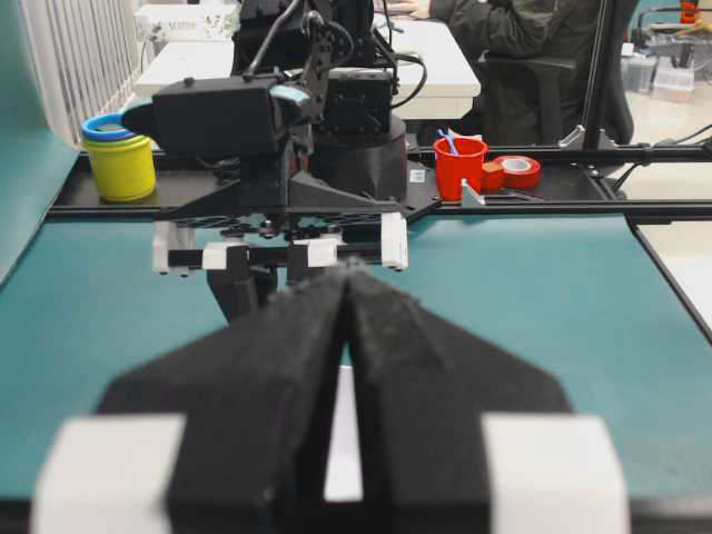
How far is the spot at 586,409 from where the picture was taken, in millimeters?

Around 519 millimeters

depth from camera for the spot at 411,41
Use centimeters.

Around 156.0 centimeters

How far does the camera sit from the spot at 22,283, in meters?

Around 0.681 meters

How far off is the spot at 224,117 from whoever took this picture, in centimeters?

Around 35.2 centimeters

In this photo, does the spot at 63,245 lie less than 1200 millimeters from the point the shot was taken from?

Yes

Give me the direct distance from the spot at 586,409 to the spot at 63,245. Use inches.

Around 21.2 inches

